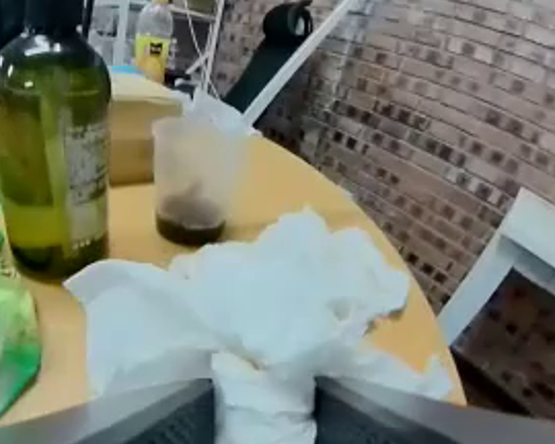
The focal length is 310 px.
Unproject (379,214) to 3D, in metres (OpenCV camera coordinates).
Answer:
(0.435, -0.031, 1.309)

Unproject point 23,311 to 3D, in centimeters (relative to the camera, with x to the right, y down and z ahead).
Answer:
(-11.7, 4.2, 11.6)

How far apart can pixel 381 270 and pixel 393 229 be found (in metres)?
1.116

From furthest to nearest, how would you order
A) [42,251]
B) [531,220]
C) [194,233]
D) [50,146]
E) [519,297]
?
[519,297], [531,220], [194,233], [42,251], [50,146]

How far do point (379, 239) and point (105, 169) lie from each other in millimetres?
259

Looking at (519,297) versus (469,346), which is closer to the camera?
(519,297)

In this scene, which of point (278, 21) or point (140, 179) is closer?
point (140, 179)

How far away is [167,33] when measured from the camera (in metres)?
0.497

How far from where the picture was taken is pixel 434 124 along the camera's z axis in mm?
1079

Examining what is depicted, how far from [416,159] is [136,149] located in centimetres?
112.5

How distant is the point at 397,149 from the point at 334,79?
0.434 metres

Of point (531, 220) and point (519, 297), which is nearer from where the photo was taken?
point (531, 220)

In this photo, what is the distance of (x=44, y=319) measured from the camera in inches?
5.34

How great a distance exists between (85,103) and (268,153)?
35.1 centimetres

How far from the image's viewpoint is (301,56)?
0.224 meters

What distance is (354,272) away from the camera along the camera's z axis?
207mm

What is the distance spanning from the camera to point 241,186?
0.339m

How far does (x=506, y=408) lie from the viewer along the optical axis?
1.011 metres

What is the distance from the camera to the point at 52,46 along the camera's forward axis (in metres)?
0.109

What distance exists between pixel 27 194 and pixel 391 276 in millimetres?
244

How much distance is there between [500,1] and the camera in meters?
0.812

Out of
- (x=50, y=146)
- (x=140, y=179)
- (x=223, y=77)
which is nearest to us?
(x=50, y=146)

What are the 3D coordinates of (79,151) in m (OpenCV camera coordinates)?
(-0.097, -0.035, 0.134)
